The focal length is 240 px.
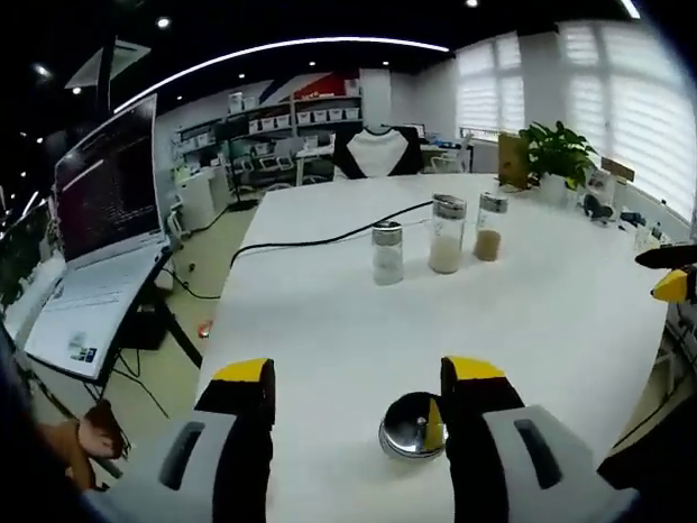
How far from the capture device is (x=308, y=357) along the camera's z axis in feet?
0.831

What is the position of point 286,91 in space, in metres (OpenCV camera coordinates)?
(-1.333, -3.502, 3.851)

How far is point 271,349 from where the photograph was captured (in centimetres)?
26.4

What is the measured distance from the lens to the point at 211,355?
0.253m

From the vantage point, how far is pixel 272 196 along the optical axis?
0.904 meters

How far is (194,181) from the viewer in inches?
98.15

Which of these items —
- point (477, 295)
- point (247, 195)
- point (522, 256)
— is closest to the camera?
point (477, 295)

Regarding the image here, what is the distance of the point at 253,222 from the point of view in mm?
653

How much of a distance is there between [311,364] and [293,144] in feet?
14.234

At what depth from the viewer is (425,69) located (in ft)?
11.670

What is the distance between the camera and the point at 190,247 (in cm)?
235.5

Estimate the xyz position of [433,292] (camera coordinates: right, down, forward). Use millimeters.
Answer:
(126, 46, 334)

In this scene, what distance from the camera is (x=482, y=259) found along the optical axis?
396 millimetres

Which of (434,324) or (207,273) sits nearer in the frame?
(434,324)

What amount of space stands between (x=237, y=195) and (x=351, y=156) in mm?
2939

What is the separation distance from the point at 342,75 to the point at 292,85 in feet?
3.542

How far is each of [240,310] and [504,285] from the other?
420 millimetres

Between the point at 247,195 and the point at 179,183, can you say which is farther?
the point at 247,195

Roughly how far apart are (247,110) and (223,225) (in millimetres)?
2744

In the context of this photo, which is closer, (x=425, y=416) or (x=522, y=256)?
(x=425, y=416)

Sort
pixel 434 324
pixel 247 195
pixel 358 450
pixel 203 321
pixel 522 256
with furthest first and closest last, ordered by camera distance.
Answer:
pixel 247 195
pixel 203 321
pixel 522 256
pixel 434 324
pixel 358 450

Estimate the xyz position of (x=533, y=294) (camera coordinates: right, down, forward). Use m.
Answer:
(0.298, 0.056, 0.293)

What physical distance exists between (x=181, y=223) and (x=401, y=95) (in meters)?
4.911
